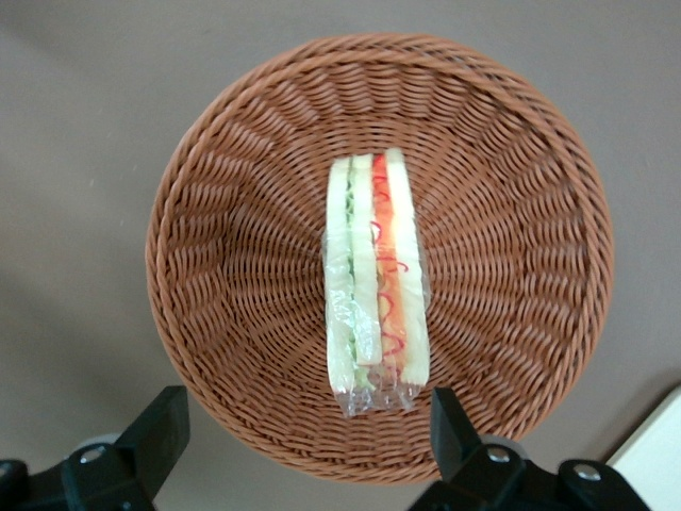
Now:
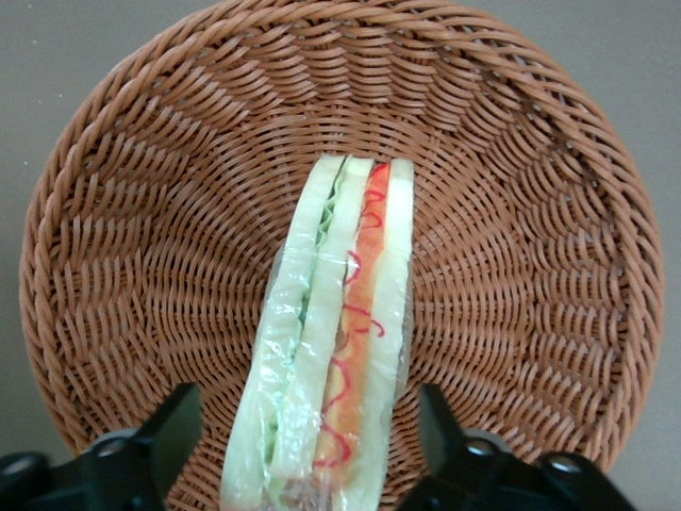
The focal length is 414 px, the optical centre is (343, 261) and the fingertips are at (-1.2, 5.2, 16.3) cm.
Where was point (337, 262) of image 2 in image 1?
[365, 231]
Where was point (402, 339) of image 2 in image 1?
[421, 270]
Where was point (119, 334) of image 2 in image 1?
[221, 328]
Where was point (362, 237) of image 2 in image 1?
[378, 210]
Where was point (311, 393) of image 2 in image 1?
[370, 312]
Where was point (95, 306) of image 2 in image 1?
[200, 310]
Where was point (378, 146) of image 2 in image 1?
[372, 142]
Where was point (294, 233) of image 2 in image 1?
[330, 219]
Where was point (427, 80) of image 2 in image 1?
[396, 88]
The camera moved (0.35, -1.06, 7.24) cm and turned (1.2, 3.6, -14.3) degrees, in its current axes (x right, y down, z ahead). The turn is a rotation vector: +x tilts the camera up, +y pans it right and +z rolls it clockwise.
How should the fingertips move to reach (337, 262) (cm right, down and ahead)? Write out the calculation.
Same point in image 1: (365, 231)
Lens distortion: small
Corrected for the turn = (365, 231) rotated by (-1.2, -3.6, 14.3) degrees = (345, 243)
Parallax in y = 243 - 262 = -19 px
Pixels from centre = 243 - 261 = -18 px
Depth = (focal length × move down - pixels from centre × move ahead) / parallax = (414 × (-1.06) - (-18) × 7.24) / (-19) = (-438.84 - (-130.32)) / (-19) = -308.52 / (-19) = 16.2 cm
Right of the camera = (x - centre x) × depth / focal length = (337 - 343) × 16.2 / 414 = -0.2 cm
Down from the camera = (y - centre y) × depth / focal length = (262 - 261) × 16.2 / 414 = 0.0 cm
Offset = (right, down, depth) - fingertips = (-0.2, 0.0, 16.2) - (-1.2, 5.2, 16.3) = (1.0, -5.2, -0.1) cm
Between the fingers? no
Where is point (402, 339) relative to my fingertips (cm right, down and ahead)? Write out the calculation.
Same point in image 1: (421, 270)
Lens distortion: small
Corrected for the turn = (421, 270) rotated by (-1.2, -3.6, 14.3) degrees = (389, 294)
Parallax in y = 294 - 339 = -45 px
Pixels from centre = 294 - 261 = 33 px
Depth = (focal length × move down - pixels from centre × move ahead) / parallax = (414 × (-1.06) - 33 × 7.24) / (-45) = (-438.84 - 238.92) / (-45) = -677.76 / (-45) = 15.1 cm
Right of the camera = (x - centre x) × depth / focal length = (402 - 343) × 15.1 / 414 = 2.2 cm
Down from the camera = (y - centre y) × depth / focal length = (339 - 261) × 15.1 / 414 = 2.8 cm
Offset = (right, down, depth) - fingertips = (2.2, 2.8, 15.1) - (-1.2, 5.2, 16.3) = (3.4, -2.4, -1.2) cm
Between the fingers? no
